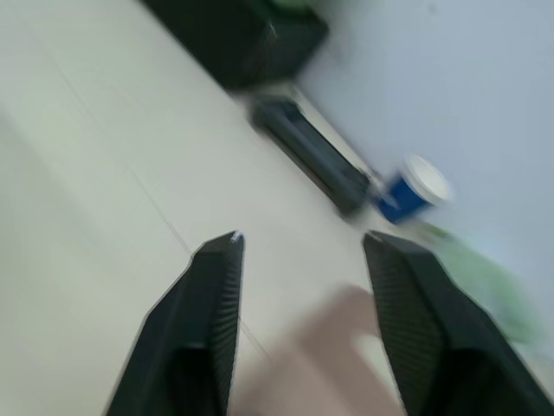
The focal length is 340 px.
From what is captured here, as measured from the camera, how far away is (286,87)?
596 mm

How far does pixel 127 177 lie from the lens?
0.956 ft

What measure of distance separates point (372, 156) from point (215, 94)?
30.1 cm

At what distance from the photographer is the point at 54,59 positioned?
305mm

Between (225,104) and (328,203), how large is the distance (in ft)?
0.632

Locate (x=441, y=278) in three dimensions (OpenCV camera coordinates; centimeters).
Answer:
(3.3, 1.4, 6.8)

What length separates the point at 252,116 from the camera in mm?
464

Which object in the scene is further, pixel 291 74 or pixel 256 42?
pixel 291 74

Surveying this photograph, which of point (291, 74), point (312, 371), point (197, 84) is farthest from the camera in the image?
point (291, 74)

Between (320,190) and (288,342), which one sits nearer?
(288,342)

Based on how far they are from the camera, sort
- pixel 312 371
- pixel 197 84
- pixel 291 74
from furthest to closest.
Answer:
1. pixel 291 74
2. pixel 197 84
3. pixel 312 371

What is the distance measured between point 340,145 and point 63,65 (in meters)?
0.427

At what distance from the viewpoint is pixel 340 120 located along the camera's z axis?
2.011 ft

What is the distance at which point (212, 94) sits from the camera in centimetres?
43.6

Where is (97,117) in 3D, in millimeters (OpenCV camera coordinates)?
(-163, -82, 303)

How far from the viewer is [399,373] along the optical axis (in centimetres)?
7.5

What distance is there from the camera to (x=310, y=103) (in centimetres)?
62.2

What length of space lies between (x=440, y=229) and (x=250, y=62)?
402mm

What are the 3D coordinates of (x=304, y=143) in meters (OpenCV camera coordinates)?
(0.036, -0.086, 0.454)

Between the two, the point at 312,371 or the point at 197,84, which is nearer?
the point at 312,371

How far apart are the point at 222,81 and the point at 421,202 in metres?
0.333

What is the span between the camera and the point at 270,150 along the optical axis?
0.454 metres

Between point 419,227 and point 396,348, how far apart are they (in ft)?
1.763
